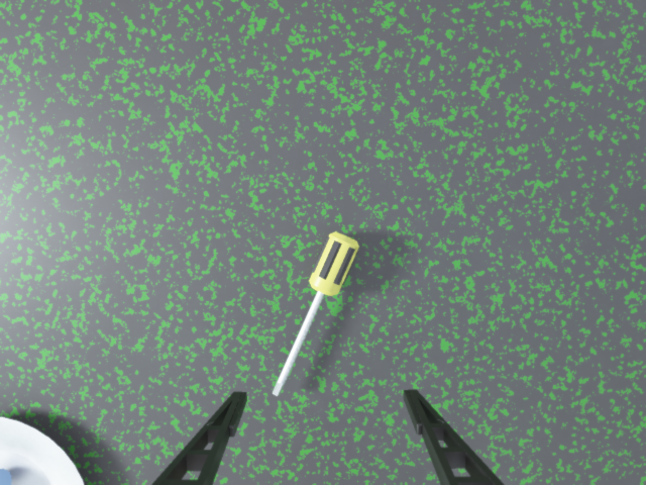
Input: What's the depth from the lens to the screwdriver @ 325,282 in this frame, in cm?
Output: 29.3 cm
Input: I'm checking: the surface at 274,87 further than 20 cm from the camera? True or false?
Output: true
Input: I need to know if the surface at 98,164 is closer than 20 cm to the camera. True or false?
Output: false
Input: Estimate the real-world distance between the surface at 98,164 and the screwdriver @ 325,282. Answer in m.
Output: 0.189 m
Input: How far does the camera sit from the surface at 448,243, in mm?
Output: 313 mm
